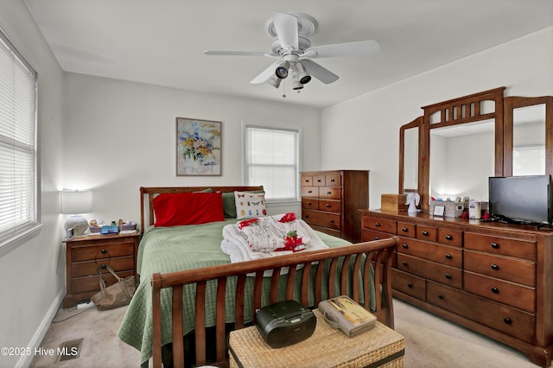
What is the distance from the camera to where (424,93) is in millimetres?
3240

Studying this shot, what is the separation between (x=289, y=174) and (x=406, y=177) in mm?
1886

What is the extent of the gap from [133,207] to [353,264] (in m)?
2.88

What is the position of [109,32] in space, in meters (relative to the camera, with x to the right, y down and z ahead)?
(-1.43, -1.29, 2.36)

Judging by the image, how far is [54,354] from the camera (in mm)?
2041

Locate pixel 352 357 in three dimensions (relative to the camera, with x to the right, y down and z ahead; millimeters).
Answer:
(335, 760, 1210)

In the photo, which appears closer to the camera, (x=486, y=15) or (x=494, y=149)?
(x=486, y=15)

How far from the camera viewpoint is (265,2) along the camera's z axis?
193cm

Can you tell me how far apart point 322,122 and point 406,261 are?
283 cm

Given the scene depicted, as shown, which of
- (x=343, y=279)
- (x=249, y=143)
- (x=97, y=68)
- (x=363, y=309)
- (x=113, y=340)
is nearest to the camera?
(x=363, y=309)

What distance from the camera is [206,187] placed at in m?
3.95

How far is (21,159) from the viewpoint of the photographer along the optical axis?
2.03 metres

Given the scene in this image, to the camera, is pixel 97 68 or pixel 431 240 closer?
pixel 431 240

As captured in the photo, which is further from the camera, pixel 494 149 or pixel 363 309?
pixel 494 149

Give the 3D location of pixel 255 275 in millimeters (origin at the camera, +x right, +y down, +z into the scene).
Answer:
(-127, 548, 1657)

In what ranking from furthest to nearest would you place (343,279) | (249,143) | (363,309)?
(249,143) > (343,279) > (363,309)

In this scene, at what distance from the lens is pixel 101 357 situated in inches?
79.7

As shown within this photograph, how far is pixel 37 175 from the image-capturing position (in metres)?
2.26

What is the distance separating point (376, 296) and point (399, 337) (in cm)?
64

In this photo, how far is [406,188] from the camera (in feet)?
11.3

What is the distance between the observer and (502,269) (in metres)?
2.13

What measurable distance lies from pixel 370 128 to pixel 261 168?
1.76 m

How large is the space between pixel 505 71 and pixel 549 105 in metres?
0.49
